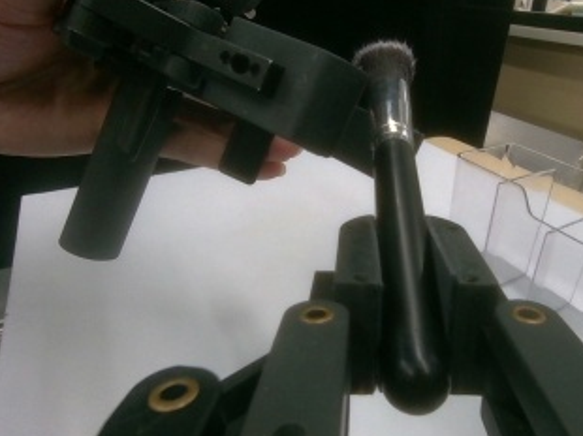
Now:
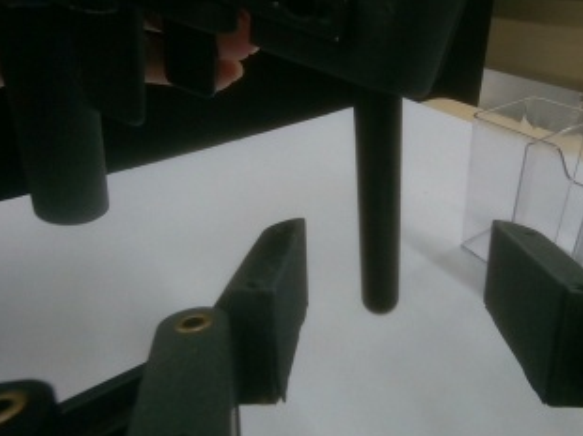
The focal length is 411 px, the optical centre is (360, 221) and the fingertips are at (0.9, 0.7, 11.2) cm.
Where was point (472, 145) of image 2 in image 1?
[456, 181]
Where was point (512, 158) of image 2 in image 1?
[487, 194]
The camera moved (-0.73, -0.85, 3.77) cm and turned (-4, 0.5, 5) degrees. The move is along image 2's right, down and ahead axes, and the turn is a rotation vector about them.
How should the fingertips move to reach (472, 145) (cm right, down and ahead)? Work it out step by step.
Same point in image 1: (456, 181)
Lens distortion: small
Without the rotation = (456, 181) rotated by (4, -0.5, -5) degrees = (448, 144)
Shift in x = 448 - 472 = -24 px
Pixels from centre = 448 - 360 = 88 px
Depth = (focal length × move right - pixels from centre × move ahead) / shift = (411 × (-0.73) - 88 × 3.77) / (-24) = (-300.03 - 331.76) / (-24) = -631.79 / (-24) = 26.3 cm
Right of the camera = (x - centre x) × depth / focal length = (472 - 360) × 26.3 / 411 = 7.2 cm
Down from the camera = (y - centre y) × depth / focal length = (145 - 221) × 26.3 / 411 = -4.9 cm
Offset = (right, down, depth) - fingertips = (7.2, -4.9, 26.3) - (0.9, 0.7, 11.2) = (6.3, -5.6, 15.1) cm
If I closed now, would that point be between the fingertips? no
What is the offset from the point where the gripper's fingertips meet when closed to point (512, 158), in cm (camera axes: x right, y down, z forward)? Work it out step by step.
Same point in image 1: (487, 194)
Lens distortion: small
Without the rotation = (487, 194) rotated by (4, -0.5, -5) degrees = (480, 154)
Shift in x = 480 - 512 = -32 px
Pixels from centre = 480 - 360 = 120 px
Depth = (focal length × move right - pixels from centre × move ahead) / shift = (411 × (-0.73) - 120 × 3.77) / (-32) = (-300.03 - 452.4) / (-32) = -752.43 / (-32) = 23.5 cm
Right of the camera = (x - centre x) × depth / focal length = (512 - 360) × 23.5 / 411 = 8.7 cm
Down from the camera = (y - centre y) × depth / focal length = (158 - 221) × 23.5 / 411 = -3.6 cm
Offset = (right, down, depth) - fingertips = (8.7, -3.6, 23.5) - (0.9, 0.7, 11.2) = (7.8, -4.3, 12.3) cm
If I closed now, would that point be between the fingertips? no
